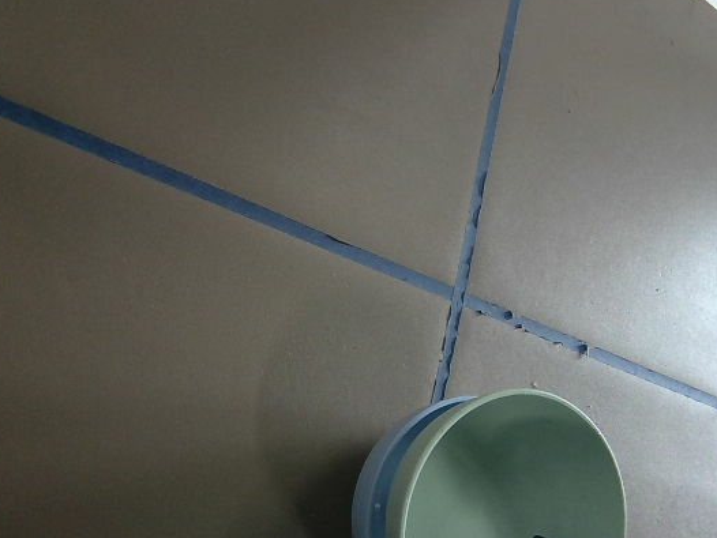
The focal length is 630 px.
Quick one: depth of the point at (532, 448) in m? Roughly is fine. 0.34 meters
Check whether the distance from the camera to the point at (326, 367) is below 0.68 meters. Yep
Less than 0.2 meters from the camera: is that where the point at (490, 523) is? Nope
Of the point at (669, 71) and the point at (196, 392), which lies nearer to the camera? The point at (196, 392)
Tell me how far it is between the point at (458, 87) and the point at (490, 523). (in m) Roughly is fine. 0.30 meters
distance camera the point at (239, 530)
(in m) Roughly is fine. 0.34 meters
